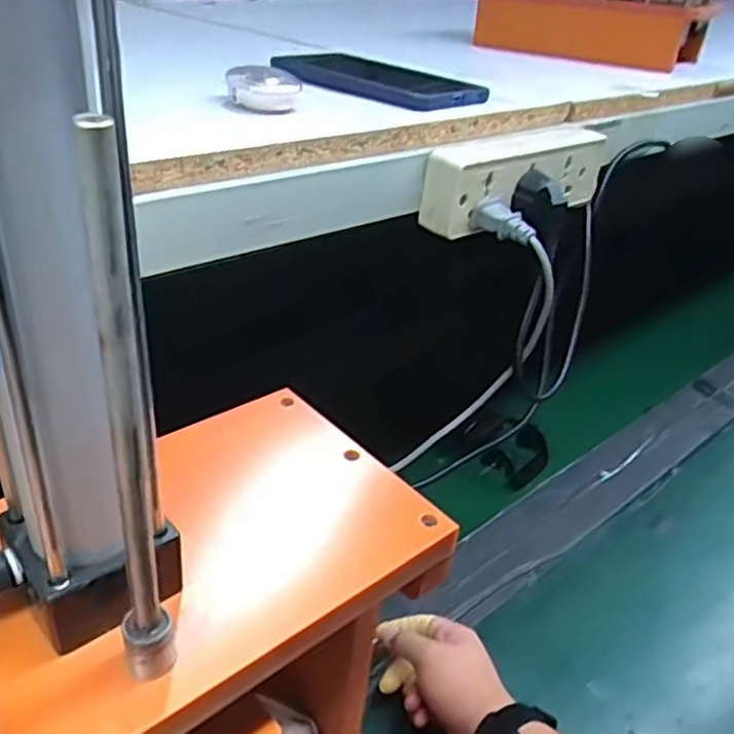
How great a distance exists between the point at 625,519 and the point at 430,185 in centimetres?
54.4

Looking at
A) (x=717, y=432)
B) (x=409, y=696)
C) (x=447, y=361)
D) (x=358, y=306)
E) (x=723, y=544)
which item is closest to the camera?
(x=409, y=696)

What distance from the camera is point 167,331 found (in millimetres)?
805

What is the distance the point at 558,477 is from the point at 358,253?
410mm

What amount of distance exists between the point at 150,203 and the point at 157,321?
48.1 cm

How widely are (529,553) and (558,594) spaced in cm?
5.9

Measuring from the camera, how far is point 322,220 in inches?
16.36

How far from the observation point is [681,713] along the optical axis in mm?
620

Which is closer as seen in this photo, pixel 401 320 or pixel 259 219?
pixel 259 219

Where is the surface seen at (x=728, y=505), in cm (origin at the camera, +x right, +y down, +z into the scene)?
(47.0, 18.0, 91.9)

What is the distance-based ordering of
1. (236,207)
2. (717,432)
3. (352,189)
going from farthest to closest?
(717,432) > (352,189) > (236,207)

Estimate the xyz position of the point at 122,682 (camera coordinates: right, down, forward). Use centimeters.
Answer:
(-7.6, 9.8, 21.9)

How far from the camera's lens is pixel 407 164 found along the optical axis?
17.70 inches

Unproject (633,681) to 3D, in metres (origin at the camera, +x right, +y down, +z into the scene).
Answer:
(0.240, 0.283, 0.636)

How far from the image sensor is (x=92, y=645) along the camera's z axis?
229 millimetres

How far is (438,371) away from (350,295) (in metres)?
0.124

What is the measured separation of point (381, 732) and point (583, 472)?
17.81 inches

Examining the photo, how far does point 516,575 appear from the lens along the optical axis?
0.759m

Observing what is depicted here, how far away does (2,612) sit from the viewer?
0.786 ft

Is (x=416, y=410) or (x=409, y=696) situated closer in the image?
(x=409, y=696)

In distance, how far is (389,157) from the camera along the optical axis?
0.434 m

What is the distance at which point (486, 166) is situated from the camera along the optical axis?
1.482 feet

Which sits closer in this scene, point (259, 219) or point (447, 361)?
point (259, 219)
